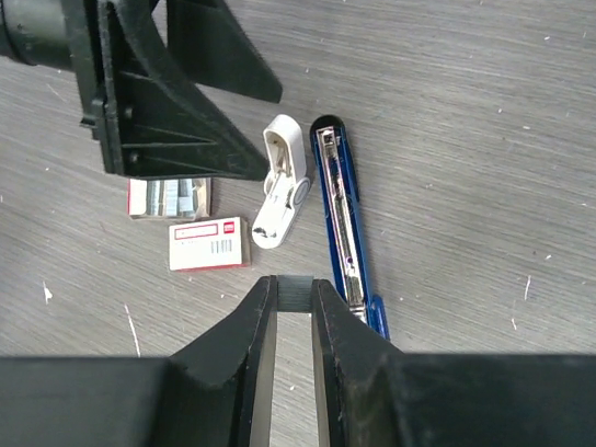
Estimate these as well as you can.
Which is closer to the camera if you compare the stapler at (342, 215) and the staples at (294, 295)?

the staples

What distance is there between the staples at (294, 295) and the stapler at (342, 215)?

approx. 170 mm

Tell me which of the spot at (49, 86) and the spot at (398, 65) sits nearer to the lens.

the spot at (398, 65)

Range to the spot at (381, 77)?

approx. 337 mm

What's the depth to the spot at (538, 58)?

approx. 301 mm

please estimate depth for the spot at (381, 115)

approx. 334 mm

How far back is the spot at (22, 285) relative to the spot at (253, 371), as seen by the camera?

approx. 366 mm

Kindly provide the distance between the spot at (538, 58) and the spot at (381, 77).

approx. 109 mm

